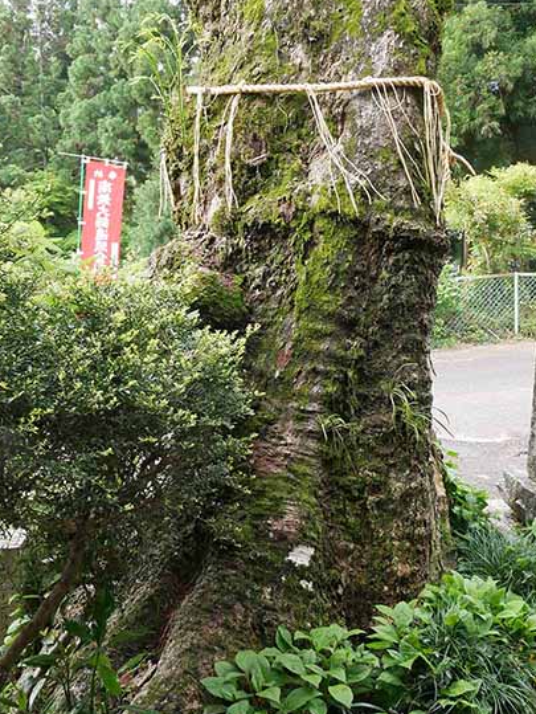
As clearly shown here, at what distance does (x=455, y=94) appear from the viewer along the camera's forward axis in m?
15.3

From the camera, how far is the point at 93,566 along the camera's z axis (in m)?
2.20

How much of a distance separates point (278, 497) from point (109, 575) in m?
0.70

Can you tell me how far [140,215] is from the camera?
12959mm

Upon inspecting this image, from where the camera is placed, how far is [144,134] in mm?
13479

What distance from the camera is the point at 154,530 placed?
7.03 ft

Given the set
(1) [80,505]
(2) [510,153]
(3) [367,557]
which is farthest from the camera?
(2) [510,153]

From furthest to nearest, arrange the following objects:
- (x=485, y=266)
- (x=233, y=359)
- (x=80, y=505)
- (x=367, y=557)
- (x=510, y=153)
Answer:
(x=510, y=153) > (x=485, y=266) > (x=367, y=557) > (x=233, y=359) > (x=80, y=505)

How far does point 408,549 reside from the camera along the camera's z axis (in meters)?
2.89

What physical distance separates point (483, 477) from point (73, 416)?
15.9ft

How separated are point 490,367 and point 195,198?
797 centimetres

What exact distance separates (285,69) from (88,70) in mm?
14015

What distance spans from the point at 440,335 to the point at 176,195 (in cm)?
906

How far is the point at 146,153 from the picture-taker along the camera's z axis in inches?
572

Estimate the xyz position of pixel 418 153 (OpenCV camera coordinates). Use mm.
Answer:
(538, -727, 2800)

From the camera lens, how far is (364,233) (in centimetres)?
275

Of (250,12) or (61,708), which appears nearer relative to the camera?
(61,708)

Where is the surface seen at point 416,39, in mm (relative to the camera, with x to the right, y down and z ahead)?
(529, -1134, 2790)

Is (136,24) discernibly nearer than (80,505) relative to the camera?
No

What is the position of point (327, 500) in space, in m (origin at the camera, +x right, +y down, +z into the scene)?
(0.21, 0.49, 2.78)

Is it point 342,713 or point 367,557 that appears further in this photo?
point 367,557

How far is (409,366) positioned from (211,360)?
102cm

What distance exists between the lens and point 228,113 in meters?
2.89
